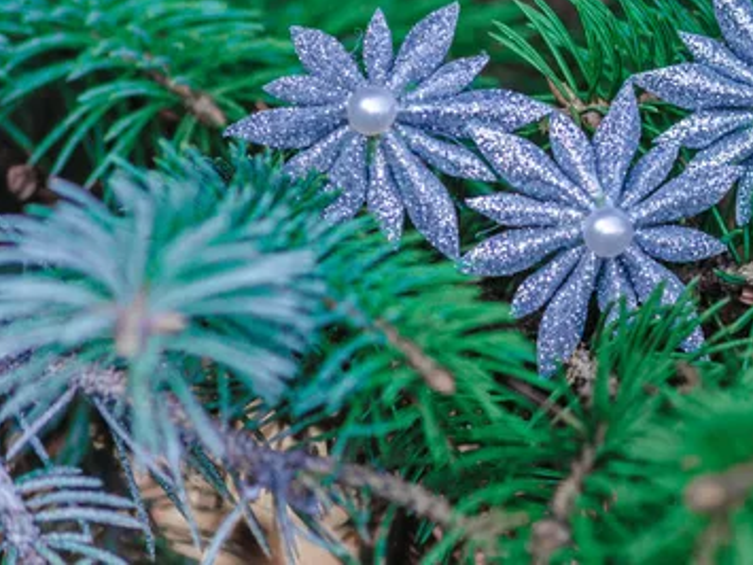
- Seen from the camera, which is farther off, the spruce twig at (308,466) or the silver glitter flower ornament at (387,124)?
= silver glitter flower ornament
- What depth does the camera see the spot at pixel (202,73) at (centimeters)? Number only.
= 31.5
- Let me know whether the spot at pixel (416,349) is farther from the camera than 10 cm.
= Yes.
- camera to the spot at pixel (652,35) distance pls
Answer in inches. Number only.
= 11.8
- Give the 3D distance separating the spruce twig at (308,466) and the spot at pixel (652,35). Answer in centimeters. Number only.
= 10.8
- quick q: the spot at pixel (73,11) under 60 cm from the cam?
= Yes.
